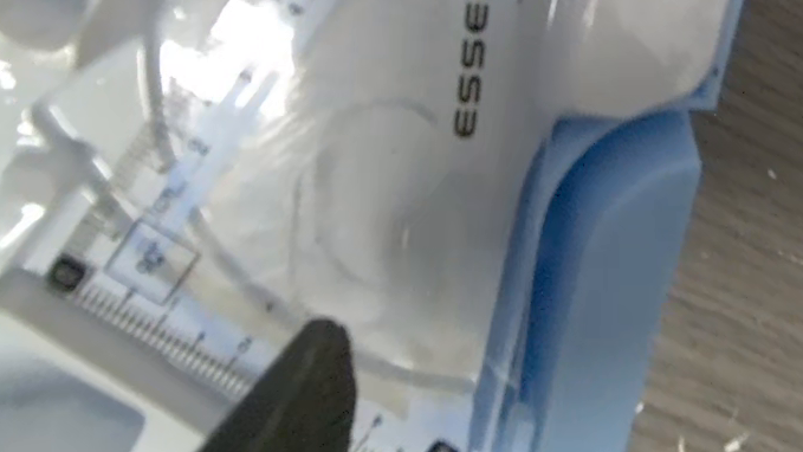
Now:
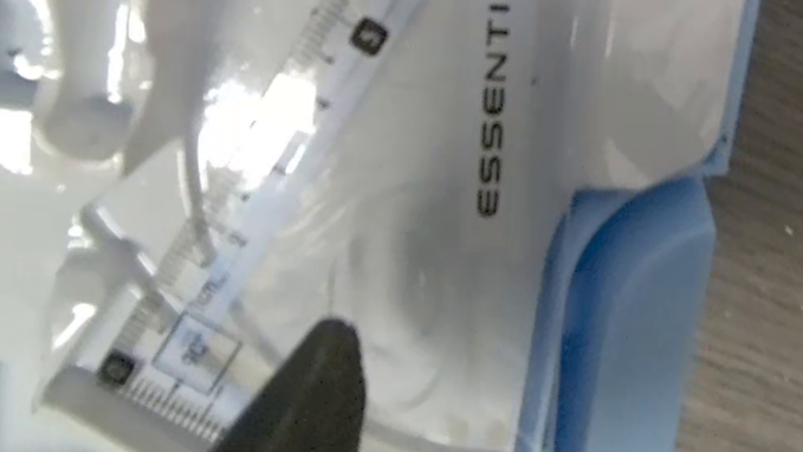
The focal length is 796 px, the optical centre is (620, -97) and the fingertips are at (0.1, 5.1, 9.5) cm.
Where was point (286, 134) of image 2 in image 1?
[254, 39]
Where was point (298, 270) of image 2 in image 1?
[262, 182]
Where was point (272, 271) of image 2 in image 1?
[234, 182]
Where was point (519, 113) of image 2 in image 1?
[503, 31]
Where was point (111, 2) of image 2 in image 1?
out of view
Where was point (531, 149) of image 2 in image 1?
[513, 70]
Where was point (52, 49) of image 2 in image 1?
out of view
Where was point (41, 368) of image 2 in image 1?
out of view
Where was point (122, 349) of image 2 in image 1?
[72, 254]
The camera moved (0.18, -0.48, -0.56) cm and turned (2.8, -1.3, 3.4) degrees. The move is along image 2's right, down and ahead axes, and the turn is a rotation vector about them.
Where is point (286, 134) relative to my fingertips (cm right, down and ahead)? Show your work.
In image 1: (254, 39)
Lens distortion: small, but non-square pixels can throw off triangulation
Depth by eye ≈ 9.5 cm
Right of the camera = (x − centre x) × depth ÷ focal length = (286 − 620) × 9.5 ÷ 796 = -4.0 cm
Down from the camera = (y − centre y) × depth ÷ focal length = (134 − (-97)) × 9.5 ÷ 796 = 2.8 cm
From the fingertips = (right, down, depth) − fingertips = (-4.0, 2.8, 9.5) − (0.1, 5.1, 9.5) = (-4.1, -2.3, 0.0) cm
Between the fingers? no
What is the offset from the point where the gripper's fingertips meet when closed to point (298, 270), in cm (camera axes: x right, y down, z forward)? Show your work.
In image 1: (262, 182)
Lens distortion: small, but non-square pixels can throw off triangulation
Depth by eye ≈ 9.8 cm
Right of the camera ≈ -3.9 cm
Down from the camera ≈ 4.2 cm
From the fingertips = (right, down, depth) − fingertips = (-3.9, 4.2, 9.8) − (0.1, 5.1, 9.5) = (-4.0, -0.9, 0.3) cm
Between the fingers? maybe
